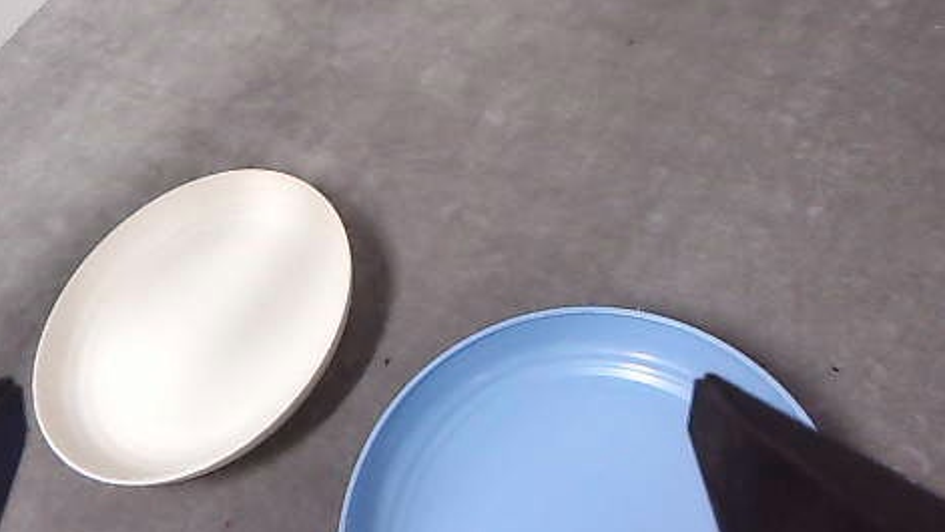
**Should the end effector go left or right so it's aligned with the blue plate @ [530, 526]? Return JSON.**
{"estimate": "right"}

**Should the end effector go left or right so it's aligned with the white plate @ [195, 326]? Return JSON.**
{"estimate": "left"}

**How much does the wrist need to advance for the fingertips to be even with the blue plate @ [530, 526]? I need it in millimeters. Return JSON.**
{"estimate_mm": 198}

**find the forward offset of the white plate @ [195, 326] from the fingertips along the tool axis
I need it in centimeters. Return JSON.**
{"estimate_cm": 35.3}

